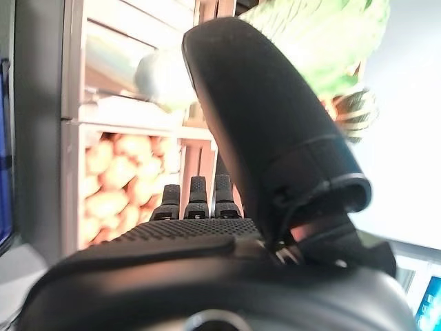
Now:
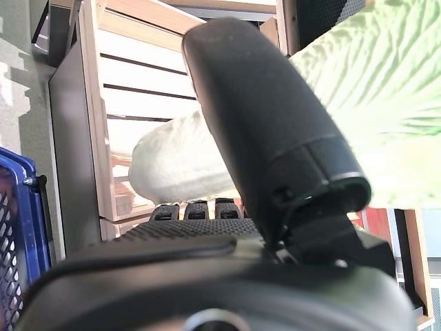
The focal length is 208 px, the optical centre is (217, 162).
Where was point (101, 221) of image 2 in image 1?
[63, 122]
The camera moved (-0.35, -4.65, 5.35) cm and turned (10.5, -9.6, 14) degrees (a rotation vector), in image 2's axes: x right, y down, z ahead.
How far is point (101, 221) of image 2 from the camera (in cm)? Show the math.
Same point in image 1: (63, 122)
Lens distortion: small
With the camera's turn undone = (63, 122) rotated by (-10.5, 9.6, -14) degrees = (111, 193)
Shift in y = 193 − 221 = -28 px
Pixels from centre = 193 − 162 = 31 px
Depth = (focal length × move down − pixels from centre × move ahead) / shift = (208 × (-4.65) − 31 × 5.35) / (-28) = (-967.2 − 165.85) / (-28) = -1133.05 / (-28) = 40.5 cm
